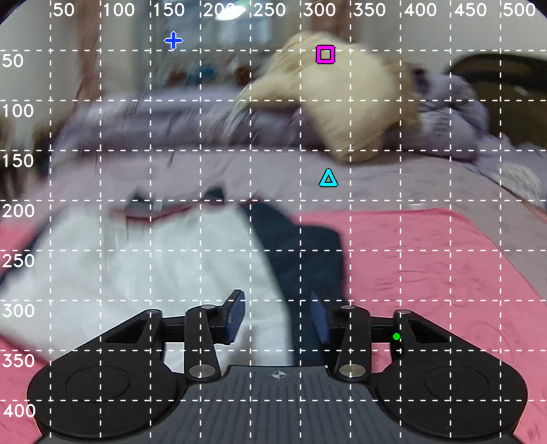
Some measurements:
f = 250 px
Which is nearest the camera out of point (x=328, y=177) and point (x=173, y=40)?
point (x=328, y=177)
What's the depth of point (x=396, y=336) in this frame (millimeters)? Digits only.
75
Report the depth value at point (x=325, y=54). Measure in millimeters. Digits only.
646
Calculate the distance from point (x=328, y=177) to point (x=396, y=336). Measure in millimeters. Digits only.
508
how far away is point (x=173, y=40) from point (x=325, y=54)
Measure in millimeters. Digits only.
2722
